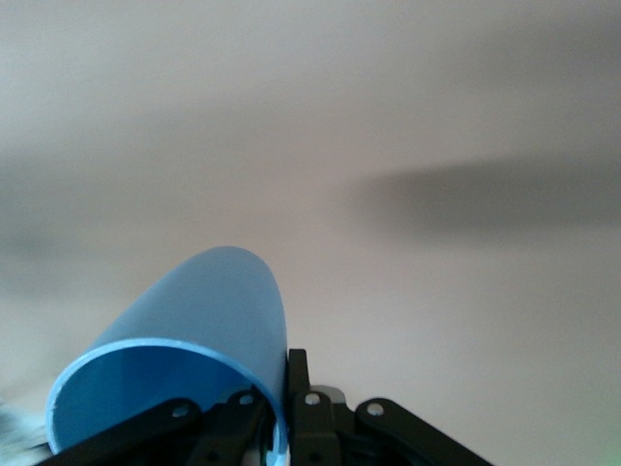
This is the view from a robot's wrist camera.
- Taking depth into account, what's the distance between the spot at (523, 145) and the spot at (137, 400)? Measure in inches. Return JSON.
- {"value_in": 11.5}
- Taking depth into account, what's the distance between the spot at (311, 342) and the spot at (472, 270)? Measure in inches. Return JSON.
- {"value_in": 9.0}
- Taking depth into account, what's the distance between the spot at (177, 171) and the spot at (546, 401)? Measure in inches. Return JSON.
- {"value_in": 18.7}
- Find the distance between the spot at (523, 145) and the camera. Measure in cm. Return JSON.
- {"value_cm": 27.7}
